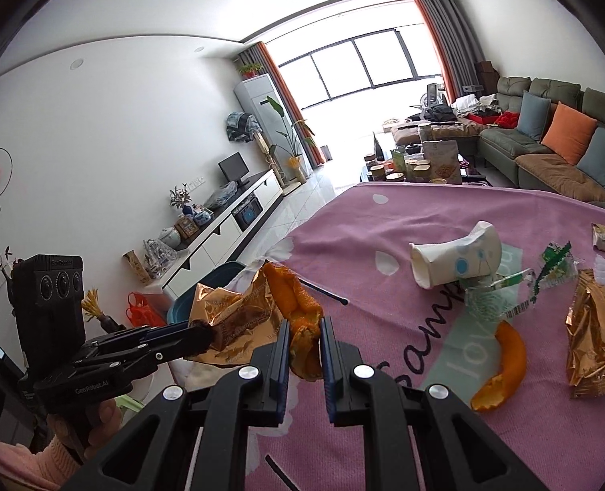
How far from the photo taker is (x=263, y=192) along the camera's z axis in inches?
106.66

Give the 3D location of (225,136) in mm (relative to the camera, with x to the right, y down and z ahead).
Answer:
(-969, -1398, 2781)

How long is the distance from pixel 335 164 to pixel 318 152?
32.8cm

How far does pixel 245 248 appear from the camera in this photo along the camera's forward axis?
227.8 centimetres

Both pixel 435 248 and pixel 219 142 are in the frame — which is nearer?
pixel 435 248

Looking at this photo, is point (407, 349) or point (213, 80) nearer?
point (407, 349)

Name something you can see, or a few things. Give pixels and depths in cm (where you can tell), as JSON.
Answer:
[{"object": "crushed white paper cup", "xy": [457, 257], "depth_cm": 15.0}, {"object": "green-printed clear wrapper", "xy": [549, 269]}, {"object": "orange peel", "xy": [297, 309], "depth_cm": 14.9}]

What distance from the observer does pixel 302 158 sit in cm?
343.0

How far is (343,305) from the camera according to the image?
226mm

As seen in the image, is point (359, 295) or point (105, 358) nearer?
point (105, 358)

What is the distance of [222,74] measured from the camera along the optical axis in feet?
9.291

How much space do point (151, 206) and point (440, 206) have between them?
211.5 cm

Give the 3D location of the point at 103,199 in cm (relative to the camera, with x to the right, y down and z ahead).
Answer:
(-150.7, -38.9, 139.4)

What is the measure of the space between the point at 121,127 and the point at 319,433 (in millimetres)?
2441

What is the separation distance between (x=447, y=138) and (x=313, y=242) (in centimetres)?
219.3

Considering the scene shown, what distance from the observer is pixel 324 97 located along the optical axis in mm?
4380

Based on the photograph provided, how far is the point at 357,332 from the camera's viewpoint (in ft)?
0.639

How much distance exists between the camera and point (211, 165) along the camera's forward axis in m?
2.529
